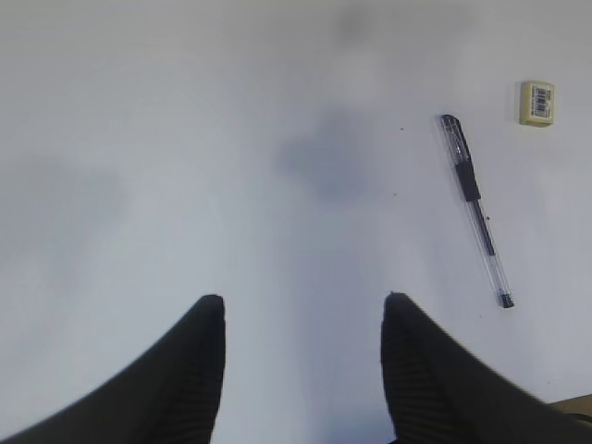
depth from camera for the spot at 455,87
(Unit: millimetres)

357 millimetres

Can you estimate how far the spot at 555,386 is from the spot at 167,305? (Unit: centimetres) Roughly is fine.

29 centimetres

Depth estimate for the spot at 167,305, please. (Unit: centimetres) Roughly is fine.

31 centimetres

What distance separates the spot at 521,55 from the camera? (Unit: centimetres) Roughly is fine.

37 centimetres

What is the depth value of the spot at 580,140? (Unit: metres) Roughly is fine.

0.37 metres

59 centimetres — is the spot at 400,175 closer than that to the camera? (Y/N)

Y

